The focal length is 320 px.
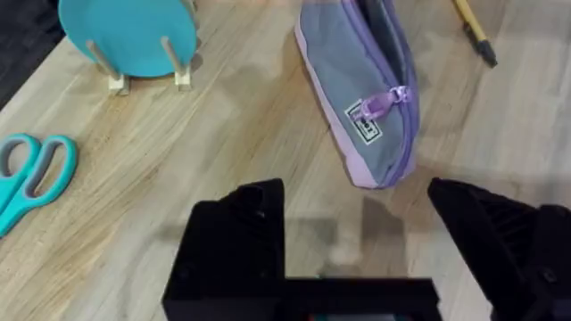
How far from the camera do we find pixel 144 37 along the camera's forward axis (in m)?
0.31

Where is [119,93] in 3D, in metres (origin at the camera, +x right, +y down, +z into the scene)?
(-0.176, -0.076, 0.349)

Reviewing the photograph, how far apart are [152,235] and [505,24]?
0.49m

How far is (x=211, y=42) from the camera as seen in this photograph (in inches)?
14.93

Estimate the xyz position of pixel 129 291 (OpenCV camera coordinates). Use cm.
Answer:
(-14.1, 11.7, 29.8)

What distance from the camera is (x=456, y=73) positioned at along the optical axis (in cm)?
38.6

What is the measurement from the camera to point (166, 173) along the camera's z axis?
332 millimetres

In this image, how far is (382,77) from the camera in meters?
0.27

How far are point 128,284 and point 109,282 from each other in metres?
0.02

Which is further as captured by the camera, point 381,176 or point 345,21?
point 381,176

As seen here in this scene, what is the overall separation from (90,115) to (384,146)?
0.30 metres

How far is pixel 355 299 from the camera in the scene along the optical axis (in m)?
0.09

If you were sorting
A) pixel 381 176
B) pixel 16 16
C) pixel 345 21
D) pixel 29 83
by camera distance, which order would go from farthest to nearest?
pixel 16 16
pixel 29 83
pixel 381 176
pixel 345 21

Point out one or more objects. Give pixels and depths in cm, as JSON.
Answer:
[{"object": "bag", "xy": [362, 98], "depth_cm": 28.8}]

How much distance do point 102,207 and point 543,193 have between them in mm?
459

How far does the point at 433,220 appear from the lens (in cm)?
33.4

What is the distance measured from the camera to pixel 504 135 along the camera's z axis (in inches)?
14.42

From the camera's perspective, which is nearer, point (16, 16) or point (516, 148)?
point (516, 148)
